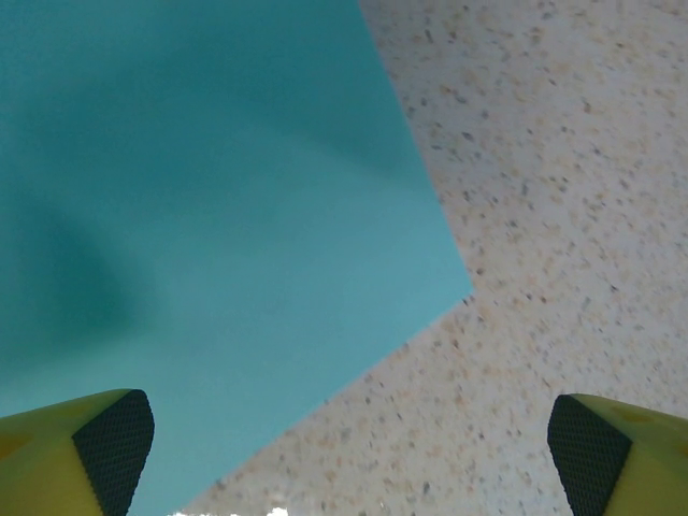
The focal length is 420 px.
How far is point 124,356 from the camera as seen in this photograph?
110 millimetres

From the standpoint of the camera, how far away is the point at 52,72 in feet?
0.316

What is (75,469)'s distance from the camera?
0.069 m

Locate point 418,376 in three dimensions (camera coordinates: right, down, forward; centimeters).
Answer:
(2.7, 4.3, 14.9)

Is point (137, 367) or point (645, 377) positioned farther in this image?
point (645, 377)

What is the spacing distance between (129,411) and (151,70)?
3.19 inches

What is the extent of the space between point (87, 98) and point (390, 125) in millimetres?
83

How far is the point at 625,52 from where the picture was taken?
172 mm

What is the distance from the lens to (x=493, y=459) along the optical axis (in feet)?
0.558

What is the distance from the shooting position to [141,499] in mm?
116

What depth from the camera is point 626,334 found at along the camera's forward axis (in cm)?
19.5

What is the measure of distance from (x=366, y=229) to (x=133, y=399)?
7.9 cm

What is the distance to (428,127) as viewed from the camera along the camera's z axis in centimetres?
13.8

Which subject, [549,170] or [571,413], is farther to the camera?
[549,170]

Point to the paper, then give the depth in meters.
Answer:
(184, 215), 0.112 meters

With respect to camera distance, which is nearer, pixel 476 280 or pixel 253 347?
pixel 253 347

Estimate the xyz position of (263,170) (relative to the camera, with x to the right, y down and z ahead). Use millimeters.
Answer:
(-23, -25, 119)

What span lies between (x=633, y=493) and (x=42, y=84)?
0.471ft
